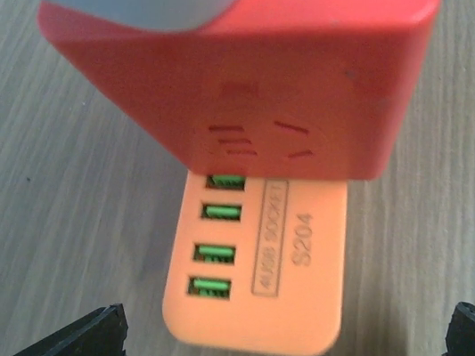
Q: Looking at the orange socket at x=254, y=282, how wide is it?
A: The physical width of the orange socket at x=254, y=282 comes out to 48 mm.
